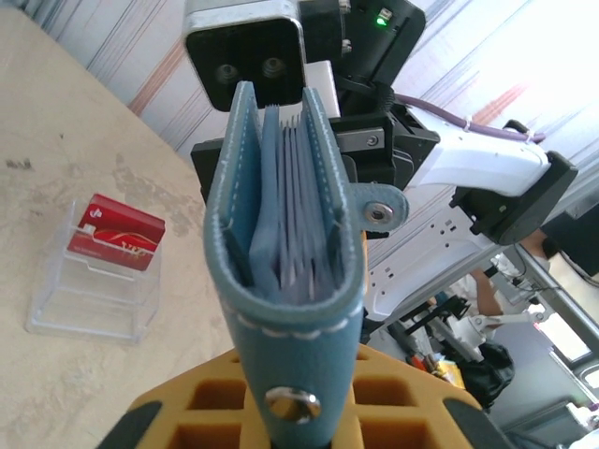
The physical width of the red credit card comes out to 8 centimeters.
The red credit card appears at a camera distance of 39 centimeters.
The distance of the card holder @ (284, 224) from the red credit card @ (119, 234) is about 38 centimeters.
